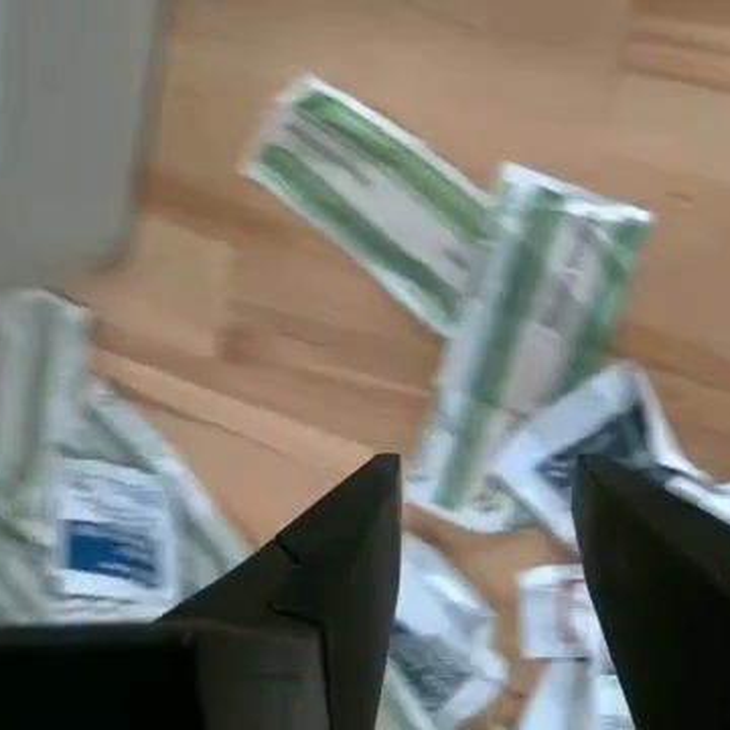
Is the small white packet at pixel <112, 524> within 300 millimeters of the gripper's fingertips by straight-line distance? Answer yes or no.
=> yes
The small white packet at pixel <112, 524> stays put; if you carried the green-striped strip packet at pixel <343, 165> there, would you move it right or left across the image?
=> left
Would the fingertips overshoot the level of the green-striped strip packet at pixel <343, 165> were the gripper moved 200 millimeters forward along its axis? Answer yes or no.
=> yes
